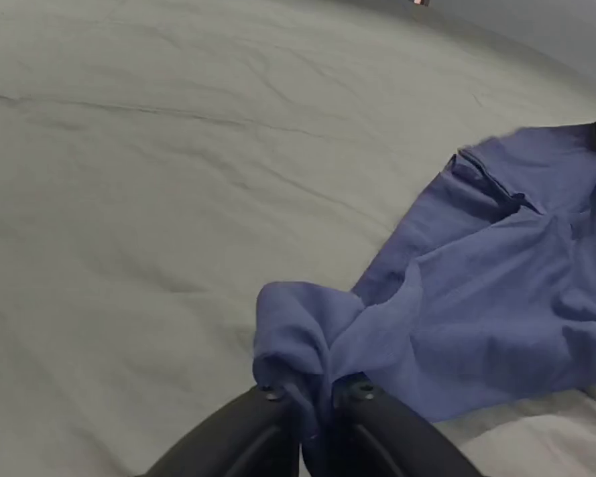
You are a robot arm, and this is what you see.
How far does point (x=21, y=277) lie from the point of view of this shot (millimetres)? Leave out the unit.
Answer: 207
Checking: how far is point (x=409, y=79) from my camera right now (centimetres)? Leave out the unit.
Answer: 49.7
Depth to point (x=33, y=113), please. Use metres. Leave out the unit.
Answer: 0.294
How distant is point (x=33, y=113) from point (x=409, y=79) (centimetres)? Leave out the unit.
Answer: 47.5
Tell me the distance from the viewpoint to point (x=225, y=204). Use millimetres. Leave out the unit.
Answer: 282
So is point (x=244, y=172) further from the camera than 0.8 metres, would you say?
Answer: no
